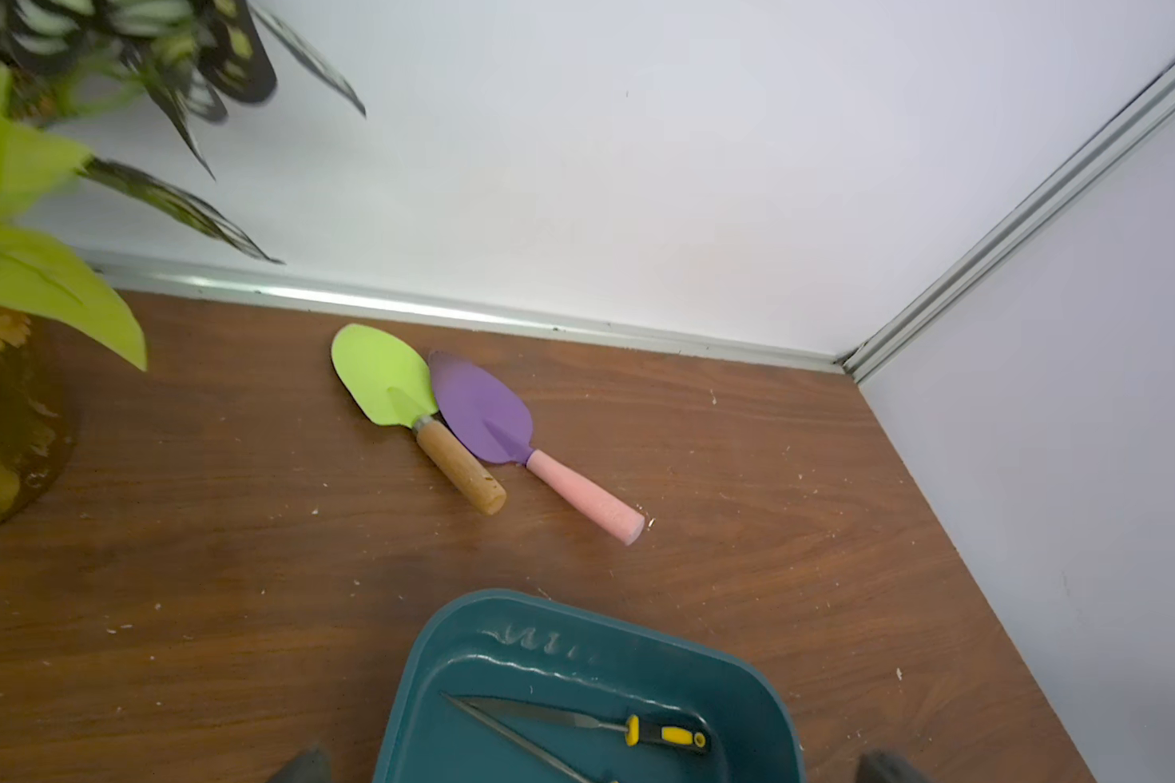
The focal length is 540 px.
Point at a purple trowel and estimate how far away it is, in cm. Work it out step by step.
Location: (488, 418)
Edges: (428, 360), (600, 526)
Apparent size = √((600 - 428)² + (526 - 360)²) = 239 px
Physical size ≈ 18.6 cm
Depth = focal length · physical size / apparent size = 540 · 18.6 / 239 = 42.0 cm
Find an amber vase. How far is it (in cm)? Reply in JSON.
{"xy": [9, 461], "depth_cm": 26.5}
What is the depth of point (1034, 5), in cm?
42.8
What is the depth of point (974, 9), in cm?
41.5
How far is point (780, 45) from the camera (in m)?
0.396
